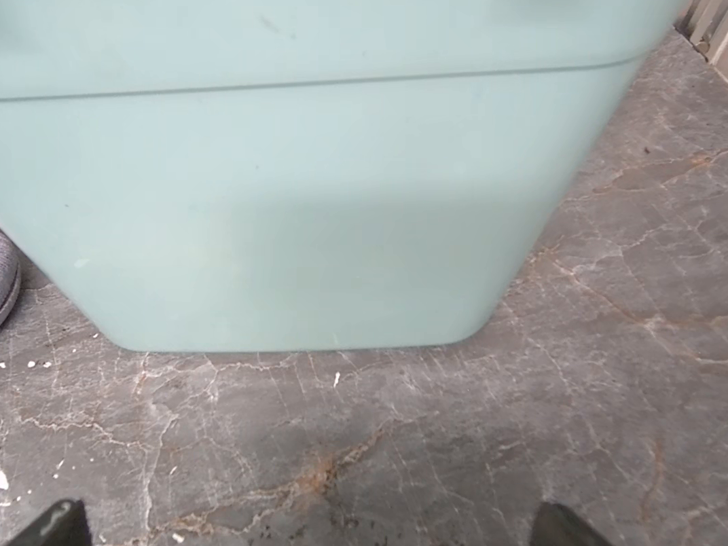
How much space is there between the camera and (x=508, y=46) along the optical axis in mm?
85

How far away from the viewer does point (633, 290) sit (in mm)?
219

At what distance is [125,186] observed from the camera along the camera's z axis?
4.11 inches

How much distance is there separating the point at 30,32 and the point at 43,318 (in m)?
0.167

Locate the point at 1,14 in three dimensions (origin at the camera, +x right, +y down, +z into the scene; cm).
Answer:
(-6.2, -4.1, 7.1)

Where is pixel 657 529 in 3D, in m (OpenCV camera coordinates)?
(0.094, 0.077, 0.161)

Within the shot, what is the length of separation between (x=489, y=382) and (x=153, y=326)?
132 millimetres

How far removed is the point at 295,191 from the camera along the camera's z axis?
11.1 centimetres

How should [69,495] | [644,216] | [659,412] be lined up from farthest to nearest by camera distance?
1. [644,216]
2. [659,412]
3. [69,495]

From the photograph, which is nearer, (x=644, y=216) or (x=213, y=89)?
(x=213, y=89)

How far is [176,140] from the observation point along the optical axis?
9.5cm

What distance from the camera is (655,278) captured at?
0.225m

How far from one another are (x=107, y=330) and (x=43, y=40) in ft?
0.384

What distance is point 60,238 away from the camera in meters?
0.118

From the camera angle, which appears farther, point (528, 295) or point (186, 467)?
point (528, 295)

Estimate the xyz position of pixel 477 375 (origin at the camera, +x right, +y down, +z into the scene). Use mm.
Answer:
(44, 38, 190)

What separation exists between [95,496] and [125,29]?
151 mm

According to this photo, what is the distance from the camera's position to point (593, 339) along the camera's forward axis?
0.667 feet

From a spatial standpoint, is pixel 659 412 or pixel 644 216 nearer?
pixel 659 412

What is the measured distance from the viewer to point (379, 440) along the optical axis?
0.173 meters

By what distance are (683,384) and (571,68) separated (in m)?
0.153

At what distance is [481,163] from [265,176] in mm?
50

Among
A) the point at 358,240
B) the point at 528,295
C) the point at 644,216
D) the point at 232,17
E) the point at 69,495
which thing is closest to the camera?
the point at 232,17
